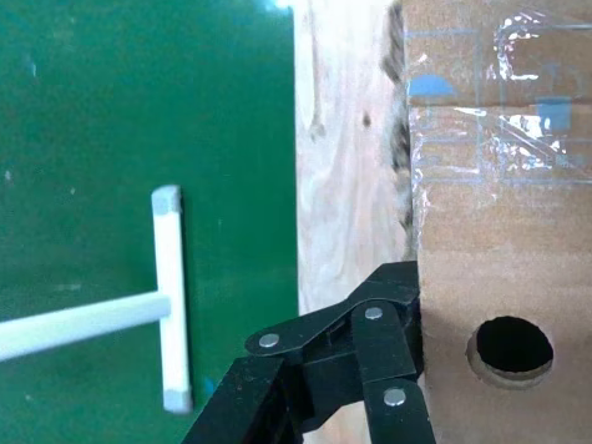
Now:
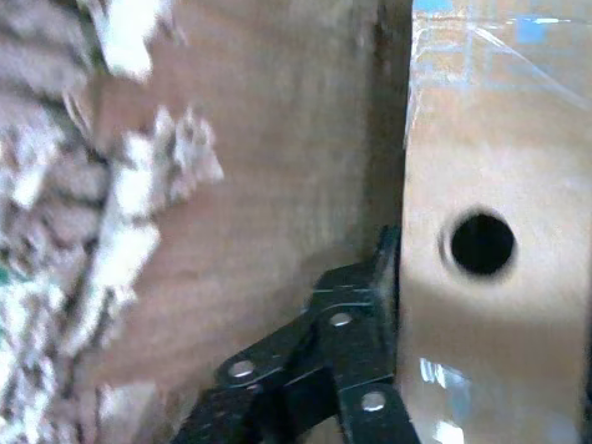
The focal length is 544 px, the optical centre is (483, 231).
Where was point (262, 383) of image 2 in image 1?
on the gripper
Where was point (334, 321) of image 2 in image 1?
on the gripper
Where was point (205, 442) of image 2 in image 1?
on the gripper
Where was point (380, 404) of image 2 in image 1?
on the gripper
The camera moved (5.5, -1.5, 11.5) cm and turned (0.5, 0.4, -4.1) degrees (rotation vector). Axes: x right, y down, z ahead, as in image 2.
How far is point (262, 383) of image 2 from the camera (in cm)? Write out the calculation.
In image 1: it moves with the camera, so can't triangulate
Estimated depth ≈ 10.3 cm
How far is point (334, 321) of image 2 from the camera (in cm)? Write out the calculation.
In image 1: it moves with the camera, so can't triangulate
Estimated depth ≈ 12.0 cm
